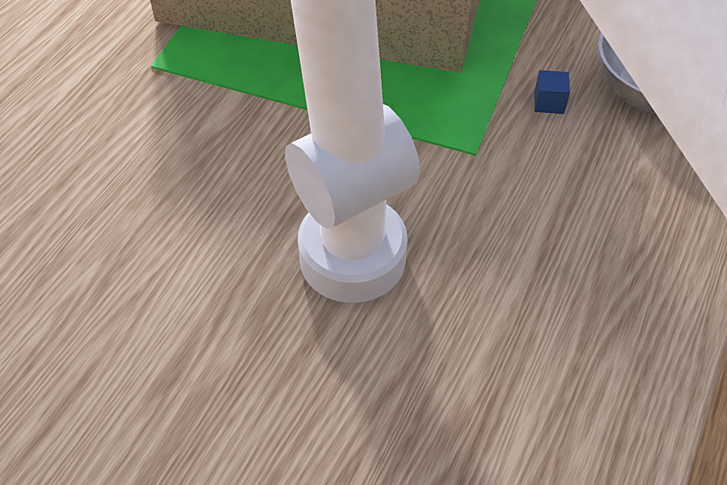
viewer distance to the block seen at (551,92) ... 74 centimetres
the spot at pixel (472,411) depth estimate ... 59 centimetres
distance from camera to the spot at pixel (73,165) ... 72 centimetres
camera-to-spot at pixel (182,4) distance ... 80 centimetres
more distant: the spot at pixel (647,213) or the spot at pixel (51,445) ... The spot at pixel (647,213)
